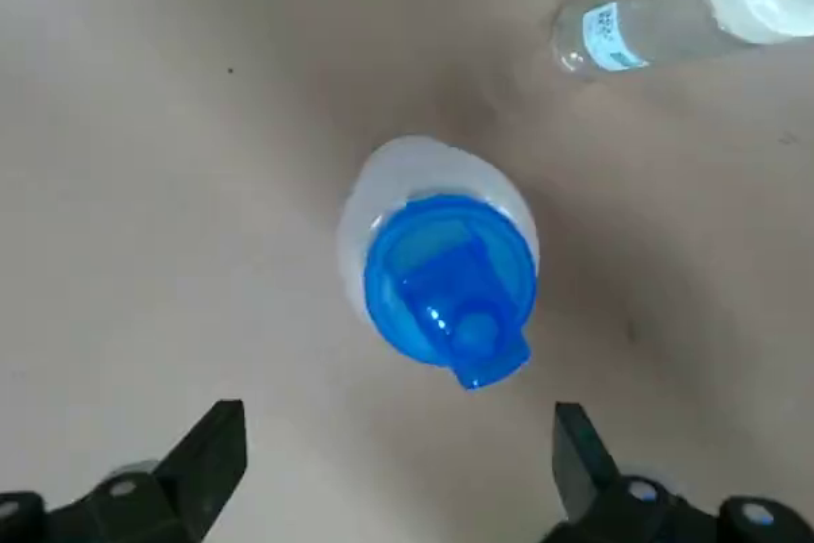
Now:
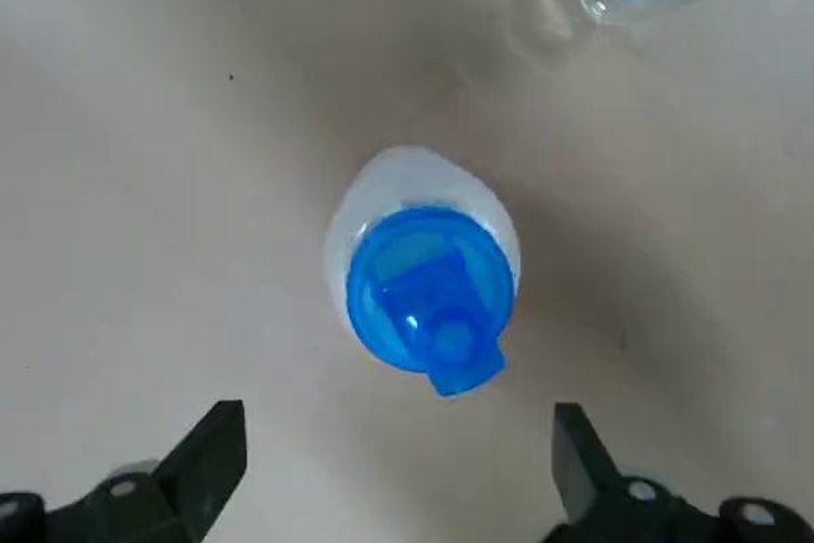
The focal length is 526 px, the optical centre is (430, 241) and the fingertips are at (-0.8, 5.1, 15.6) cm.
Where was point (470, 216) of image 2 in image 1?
[488, 204]
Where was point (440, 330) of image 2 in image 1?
[463, 321]
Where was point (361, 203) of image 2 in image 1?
[373, 191]
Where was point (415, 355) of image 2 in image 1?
[437, 349]
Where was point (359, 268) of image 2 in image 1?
[377, 259]
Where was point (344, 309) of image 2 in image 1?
[363, 303]
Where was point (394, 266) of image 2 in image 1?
[414, 256]
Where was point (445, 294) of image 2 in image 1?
[467, 284]
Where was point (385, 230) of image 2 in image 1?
[402, 219]
